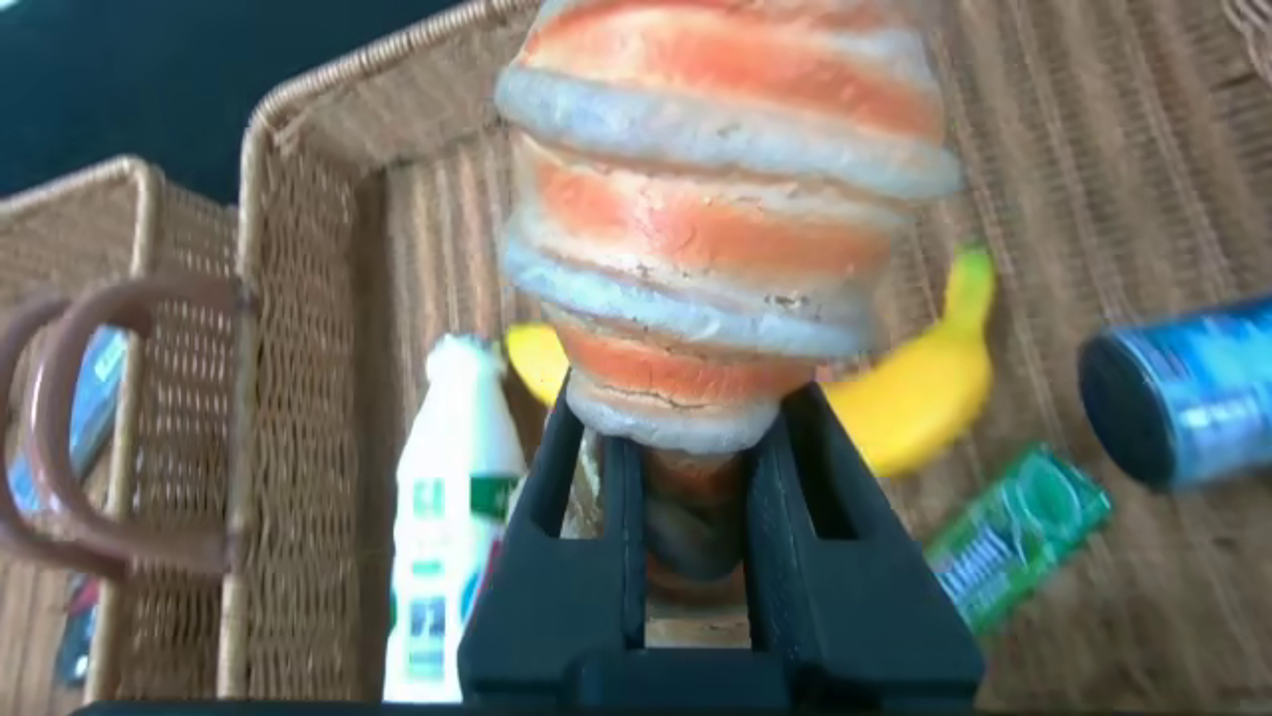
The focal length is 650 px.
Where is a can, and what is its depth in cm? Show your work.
Position in the image: (1173, 374)
Edges: (1170, 320), (1204, 484)
Apparent size = √((1204 - 1170)² + (484 - 320)²) = 167 px
True size ≈ 4.5 cm
Distance = focal length · true size / apparent size = 650 · 4.5 / 167 = 17.5 cm
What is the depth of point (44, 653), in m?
0.349
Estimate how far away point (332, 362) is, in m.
0.306
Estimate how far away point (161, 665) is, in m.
0.280
